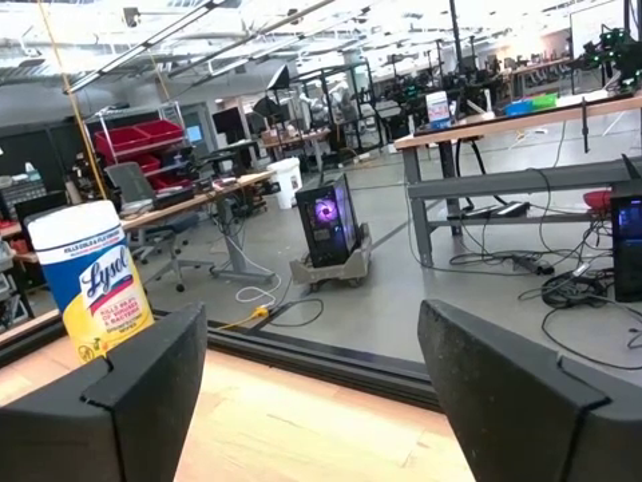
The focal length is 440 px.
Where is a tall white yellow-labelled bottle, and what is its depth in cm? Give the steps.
Position in the image: (78, 238)
Endpoints: (52, 293), (132, 262)
Apparent size = √((132 − 52)² + (293 − 262)²) = 86 px
True size ≈ 9.8 cm
Depth = focal length × true size / apparent size = 440 × 9.8 / 86 = 50.1 cm
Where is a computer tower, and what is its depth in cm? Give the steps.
Position in the image: (325, 205)
Endpoints: (320, 185), (339, 264)
Apparent size = √((339 − 320)² + (264 − 185)²) = 81 px
True size ≈ 48.6 cm
Depth = focal length × true size / apparent size = 440 × 48.6 / 81 = 264.0 cm
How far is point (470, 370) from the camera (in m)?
0.083
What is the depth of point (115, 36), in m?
4.422
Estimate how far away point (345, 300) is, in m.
2.451
